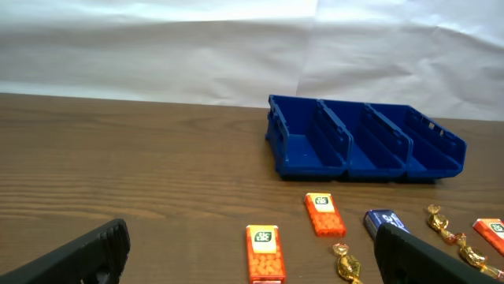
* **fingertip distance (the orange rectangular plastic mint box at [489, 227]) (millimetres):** 408
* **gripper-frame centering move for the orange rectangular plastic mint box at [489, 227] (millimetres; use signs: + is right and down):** +309, +176
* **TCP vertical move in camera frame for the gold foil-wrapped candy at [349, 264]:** down
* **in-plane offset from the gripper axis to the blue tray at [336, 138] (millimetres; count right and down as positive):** +122, +100
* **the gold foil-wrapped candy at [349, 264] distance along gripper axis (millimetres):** 120
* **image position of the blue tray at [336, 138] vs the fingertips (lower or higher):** higher
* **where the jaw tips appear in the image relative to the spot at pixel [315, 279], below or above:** above
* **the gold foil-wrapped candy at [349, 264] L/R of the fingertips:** right
